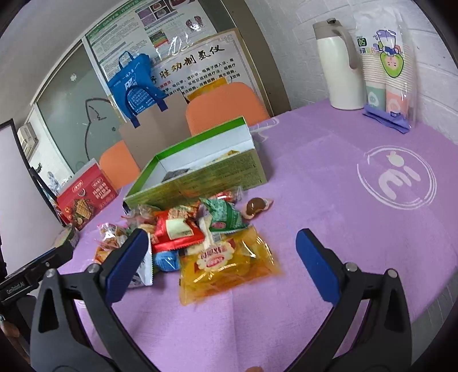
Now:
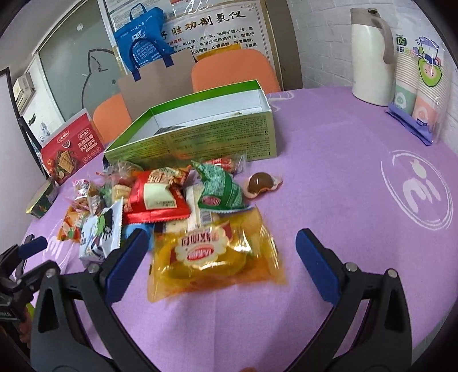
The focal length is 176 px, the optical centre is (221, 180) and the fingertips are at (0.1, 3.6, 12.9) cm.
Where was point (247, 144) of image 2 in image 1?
[241, 177]
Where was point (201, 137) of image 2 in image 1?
[204, 177]
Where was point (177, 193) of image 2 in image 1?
[192, 224]
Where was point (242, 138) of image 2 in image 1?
[236, 173]
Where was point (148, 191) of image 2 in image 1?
[169, 226]
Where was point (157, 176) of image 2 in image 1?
[174, 213]
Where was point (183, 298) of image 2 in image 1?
[207, 299]
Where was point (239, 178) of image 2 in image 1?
[239, 205]
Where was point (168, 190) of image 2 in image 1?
[185, 223]
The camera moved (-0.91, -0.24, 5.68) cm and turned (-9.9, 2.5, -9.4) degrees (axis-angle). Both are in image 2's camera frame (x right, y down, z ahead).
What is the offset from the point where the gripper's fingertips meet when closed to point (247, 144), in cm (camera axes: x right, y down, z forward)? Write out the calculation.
Match in image 1: (241, 177)
Lens distortion: small
Corrected for the turn = (241, 177) rotated by (9.9, -2.5, 9.4) degrees = (236, 149)
Disparity in x = 236 - 247 = -11 px
Pixels from centre = 236 - 221 = 15 px
Depth = (focal length * move right - pixels from centre * move ahead) / disparity = (176 * (-0.91) - 15 * 5.68) / (-11) = (-160.16 - 85.2) / (-11) = -245.36 / (-11) = 22.3 cm
Right of the camera = (x - centre x) * depth / focal length = (247 - 221) * 22.3 / 176 = 3.3 cm
Down from the camera = (y - centre y) * depth / focal length = (144 - 180) * 22.3 / 176 = -4.6 cm
From the fingertips = (right, down, depth) - fingertips = (3.3, -4.6, 22.3) - (0.1, 3.6, 12.9) = (3.2, -8.2, 9.4) cm
Between the fingers? no
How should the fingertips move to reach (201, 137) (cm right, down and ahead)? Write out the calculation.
Match in image 1: (204, 177)
Lens distortion: small
Corrected for the turn = (204, 177) rotated by (9.9, -2.5, 9.4) degrees = (199, 143)
Disparity in y = 143 - 137 = 6 px, too small to triangulate
Estimated depth ~ 22.1 cm
Right of the camera = (x - centre x) * depth / focal length = (201 - 221) * 22.1 / 176 = -2.5 cm
Down from the camera = (y - centre y) * depth / focal length = (137 - 180) * 22.1 / 176 = -5.4 cm
From the fingertips = (right, down, depth) - fingertips = (-2.5, -5.4, 22.1) - (0.1, 3.6, 12.9) = (-2.6, -9.0, 9.2) cm
Between the fingers? no
